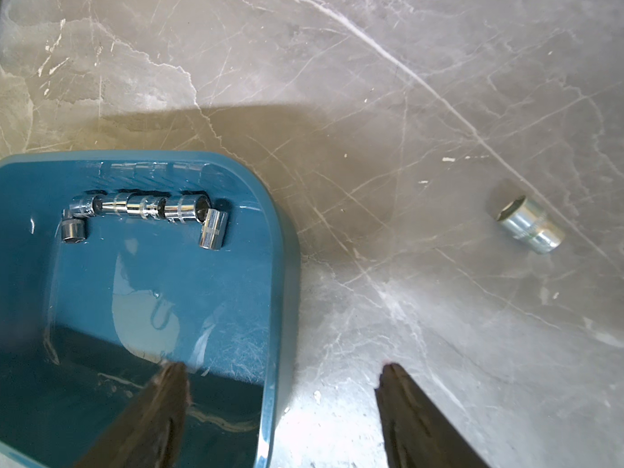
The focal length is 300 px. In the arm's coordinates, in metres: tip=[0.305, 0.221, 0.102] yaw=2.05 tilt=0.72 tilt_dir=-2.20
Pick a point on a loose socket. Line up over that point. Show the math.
Loose socket: pixel (530, 226)
Going straight down, the gripper lands at: (331, 323)
Offset right in the picture ≈ 0.097 m
Offset up in the picture ≈ 0.051 m
Picture right, in the arm's axes = (cos(yaw), sin(yaw)) = (cos(2.05), sin(2.05)) = (-0.461, 0.887)
Picture up, in the arm's axes = (-sin(yaw), cos(yaw)) = (-0.887, -0.461)
Move = offset right × picture right + offset up × picture up = 0.097 × (-0.461, 0.887) + 0.051 × (-0.887, -0.461) = (-0.090, 0.063) m
New position = tip + move = (0.305, 0.221) + (-0.090, 0.063) = (0.215, 0.284) m
Length of the move = √((-0.090)² + 0.063²) = 0.110 m
Lined up to begin with (within 0.02 m)? 0.110 ≥ 0.02, so no
